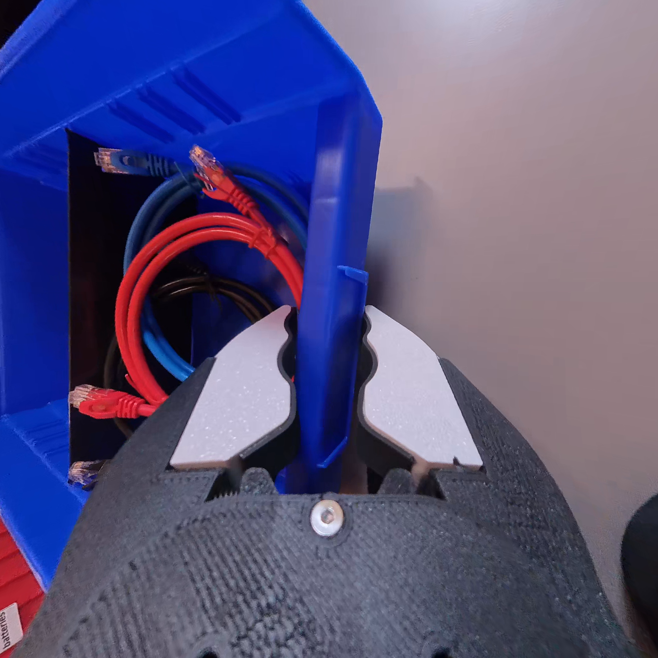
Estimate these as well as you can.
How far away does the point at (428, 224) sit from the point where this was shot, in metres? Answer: Approx. 0.130 m
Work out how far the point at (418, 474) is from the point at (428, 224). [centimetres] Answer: Approx. 10.9 cm
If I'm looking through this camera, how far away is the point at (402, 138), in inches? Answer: Approx. 5.3 in
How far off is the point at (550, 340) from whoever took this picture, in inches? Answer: Approx. 4.3 in
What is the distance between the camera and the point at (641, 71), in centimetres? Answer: Approx. 9.3 cm
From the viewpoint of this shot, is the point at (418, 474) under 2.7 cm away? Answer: No
